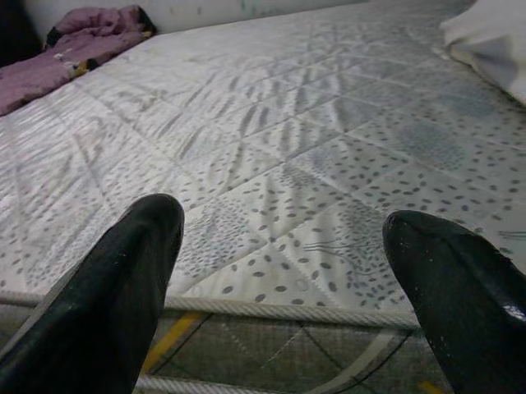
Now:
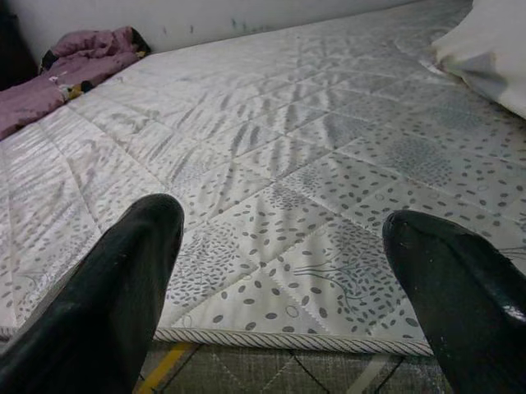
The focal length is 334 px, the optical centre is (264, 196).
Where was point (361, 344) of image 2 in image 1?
[370, 317]
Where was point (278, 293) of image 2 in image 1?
[287, 267]
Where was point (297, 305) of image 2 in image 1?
[307, 279]
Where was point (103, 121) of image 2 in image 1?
[109, 98]
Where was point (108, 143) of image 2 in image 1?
[115, 120]
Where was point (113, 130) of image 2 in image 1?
[120, 108]
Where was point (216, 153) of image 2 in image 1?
[225, 133]
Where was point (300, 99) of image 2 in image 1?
[310, 83]
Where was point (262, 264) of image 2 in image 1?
[272, 240]
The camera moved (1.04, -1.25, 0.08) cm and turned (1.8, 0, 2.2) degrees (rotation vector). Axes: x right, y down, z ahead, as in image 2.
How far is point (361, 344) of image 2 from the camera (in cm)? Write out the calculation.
In image 1: (370, 317)
Lens distortion: small
Corrected for the turn = (370, 317) rotated by (-1.8, 0, -2.2) degrees = (376, 325)
Disparity in y = 325 - 344 = -19 px
Pixels from centre = 325 - 196 = 129 px
Depth = (focal length · move down - pixels from centre · move ahead) / disparity = (334 · (-1.25) - 129 · 0.08) / (-19) = (-417.5 - 10.32) / (-19) = -427.82 / (-19) = 22.5 cm
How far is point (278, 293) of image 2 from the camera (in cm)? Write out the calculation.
In image 1: (287, 267)
Lens distortion: small
Corrected for the turn = (287, 267) rotated by (-1.8, 0, -2.2) degrees = (290, 277)
Disparity in y = 277 - 293 = -16 px
Pixels from centre = 277 - 196 = 81 px
Depth = (focal length · move down - pixels from centre · move ahead) / disparity = (334 · (-1.25) - 81 · 0.08) / (-16) = (-417.5 - 6.48) / (-16) = -423.98 / (-16) = 26.5 cm
